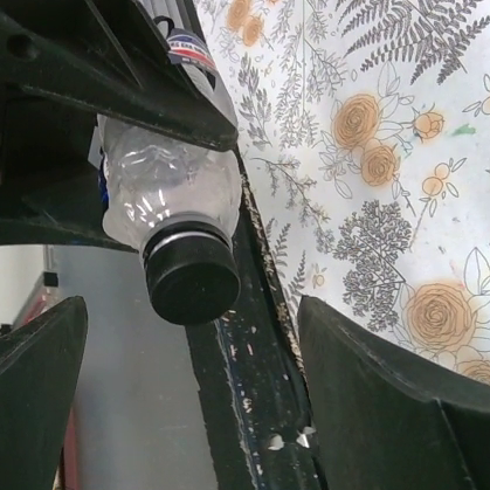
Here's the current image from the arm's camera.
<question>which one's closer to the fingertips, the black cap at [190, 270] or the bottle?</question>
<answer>black cap</answer>
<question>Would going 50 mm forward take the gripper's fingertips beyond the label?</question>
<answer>Nope.</answer>
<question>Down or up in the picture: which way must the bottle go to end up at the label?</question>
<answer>up</answer>
